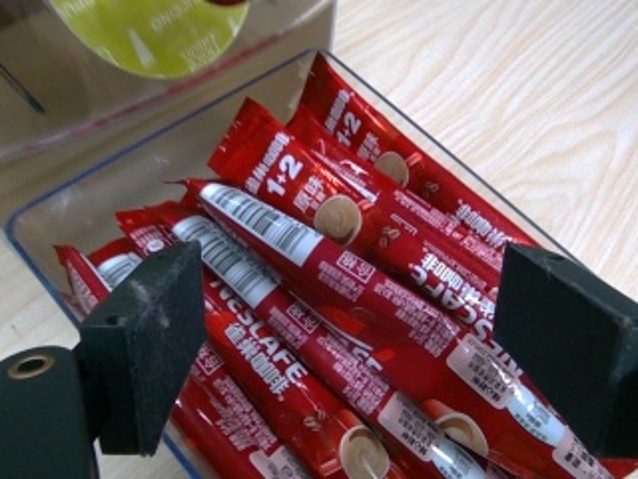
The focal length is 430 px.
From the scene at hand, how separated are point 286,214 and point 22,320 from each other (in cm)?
13.1

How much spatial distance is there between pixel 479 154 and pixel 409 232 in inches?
6.09

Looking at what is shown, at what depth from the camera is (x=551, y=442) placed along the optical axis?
9.9cm

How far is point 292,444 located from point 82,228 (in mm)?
88

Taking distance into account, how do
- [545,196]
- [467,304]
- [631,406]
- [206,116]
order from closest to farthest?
1. [631,406]
2. [467,304]
3. [206,116]
4. [545,196]

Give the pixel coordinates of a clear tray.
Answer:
[40, 212]

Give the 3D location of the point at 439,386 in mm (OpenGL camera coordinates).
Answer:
(30, -37, -110)

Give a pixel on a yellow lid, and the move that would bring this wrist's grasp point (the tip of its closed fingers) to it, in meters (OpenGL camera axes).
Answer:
(152, 30), offset (-0.046, 0.056, 0.015)

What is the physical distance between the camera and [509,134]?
0.264 meters

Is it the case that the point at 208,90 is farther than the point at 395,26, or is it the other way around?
the point at 395,26

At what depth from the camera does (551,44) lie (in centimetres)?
32.2

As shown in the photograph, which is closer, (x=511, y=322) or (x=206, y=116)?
(x=511, y=322)

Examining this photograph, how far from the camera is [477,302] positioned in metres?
0.115

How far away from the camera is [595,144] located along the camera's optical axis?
0.267 meters

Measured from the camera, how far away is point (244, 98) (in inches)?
5.71

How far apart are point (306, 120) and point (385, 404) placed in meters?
0.103

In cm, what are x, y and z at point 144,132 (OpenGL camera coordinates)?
(-5.1, 3.1, -12.5)

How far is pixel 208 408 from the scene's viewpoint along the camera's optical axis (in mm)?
110

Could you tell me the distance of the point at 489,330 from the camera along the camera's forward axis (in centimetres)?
11.3
